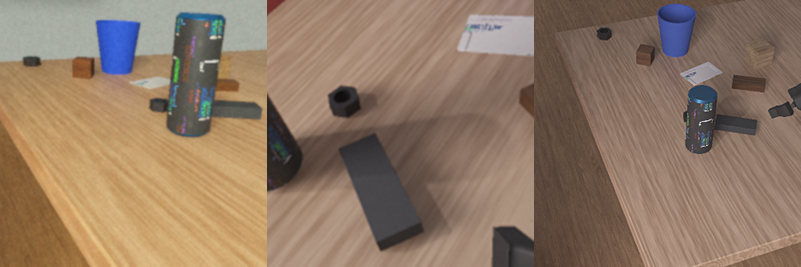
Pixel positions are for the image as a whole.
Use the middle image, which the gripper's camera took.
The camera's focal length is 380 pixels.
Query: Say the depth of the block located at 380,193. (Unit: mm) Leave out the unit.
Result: 257
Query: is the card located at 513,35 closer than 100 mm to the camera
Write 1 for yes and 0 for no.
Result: 0
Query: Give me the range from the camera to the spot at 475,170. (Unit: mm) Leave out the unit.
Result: 276
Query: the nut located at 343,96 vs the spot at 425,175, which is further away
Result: nut located at 343,96
